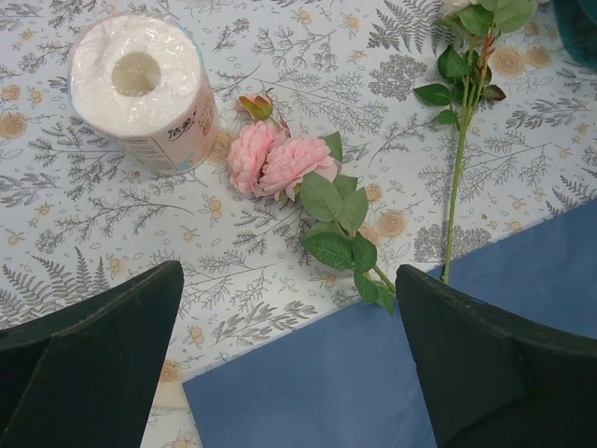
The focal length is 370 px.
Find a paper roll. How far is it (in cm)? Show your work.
Position in the image: (137, 77)
Endpoints: (110, 136), (189, 39)
Span in pixels = sqrt((189 - 110)^2 + (136 - 39)^2) = 125 px
True span ≈ 10.3 cm
Depth = focal length * true span / span in pixels = 370 * 10.3 / 125 = 30.5 cm
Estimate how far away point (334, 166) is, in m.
0.341
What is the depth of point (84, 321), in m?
0.084
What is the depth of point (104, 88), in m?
0.289
